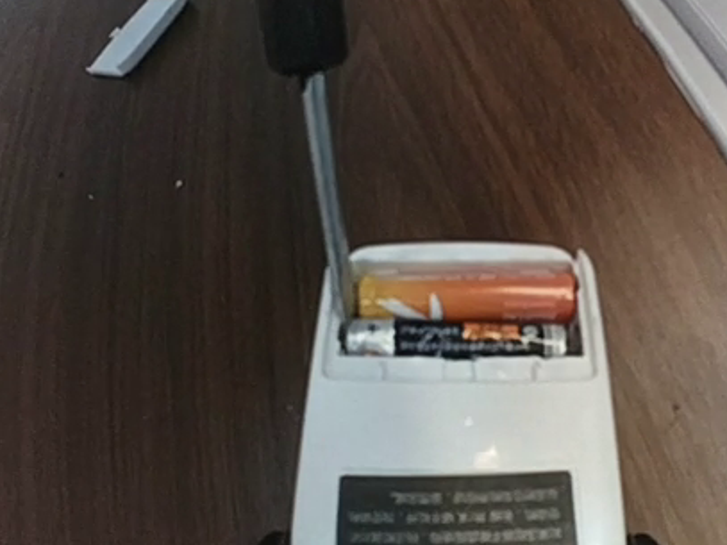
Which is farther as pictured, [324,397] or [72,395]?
[72,395]

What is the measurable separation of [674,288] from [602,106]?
57 mm

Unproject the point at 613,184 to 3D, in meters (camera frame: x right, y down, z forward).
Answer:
(0.061, -0.022, 0.138)

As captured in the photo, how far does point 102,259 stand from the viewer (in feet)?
0.61

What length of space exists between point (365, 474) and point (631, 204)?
0.09 m

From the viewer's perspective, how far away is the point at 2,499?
0.521 feet

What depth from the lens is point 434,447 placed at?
93 millimetres

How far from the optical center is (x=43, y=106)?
0.831 feet

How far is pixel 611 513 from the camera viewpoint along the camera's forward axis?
8.2 cm

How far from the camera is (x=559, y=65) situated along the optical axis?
161mm

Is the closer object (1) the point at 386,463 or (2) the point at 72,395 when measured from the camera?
(1) the point at 386,463

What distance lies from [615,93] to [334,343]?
0.10m

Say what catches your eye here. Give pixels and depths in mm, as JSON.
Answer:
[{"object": "small white plastic chip", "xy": [138, 33], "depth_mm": 245}, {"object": "white remote control", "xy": [463, 470], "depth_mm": 90}]

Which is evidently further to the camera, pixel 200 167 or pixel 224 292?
pixel 200 167

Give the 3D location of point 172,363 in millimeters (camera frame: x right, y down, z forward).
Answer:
(-52, 25, 158)

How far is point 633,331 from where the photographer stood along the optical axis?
12.1 cm

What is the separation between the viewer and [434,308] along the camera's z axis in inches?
4.50

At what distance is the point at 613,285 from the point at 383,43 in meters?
0.11
